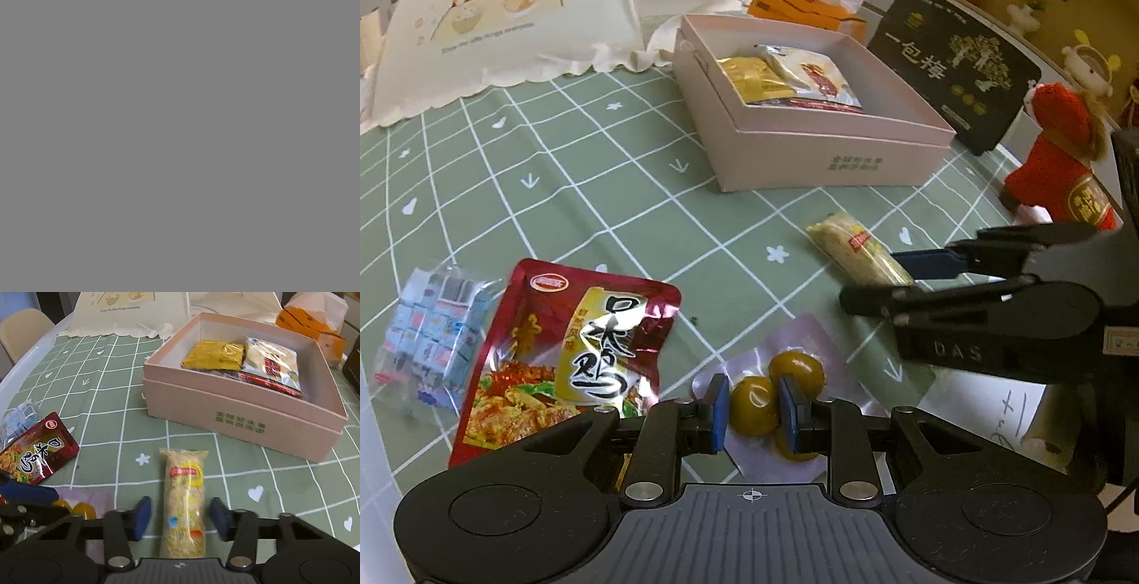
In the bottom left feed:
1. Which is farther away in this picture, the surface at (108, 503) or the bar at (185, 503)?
the surface at (108, 503)
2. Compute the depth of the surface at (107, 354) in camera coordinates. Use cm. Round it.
35 centimetres
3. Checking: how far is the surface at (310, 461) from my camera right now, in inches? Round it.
7 inches
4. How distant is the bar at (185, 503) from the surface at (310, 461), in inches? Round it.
6 inches
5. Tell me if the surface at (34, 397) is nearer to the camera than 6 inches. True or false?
false
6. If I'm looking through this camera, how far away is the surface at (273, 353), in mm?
257 millimetres
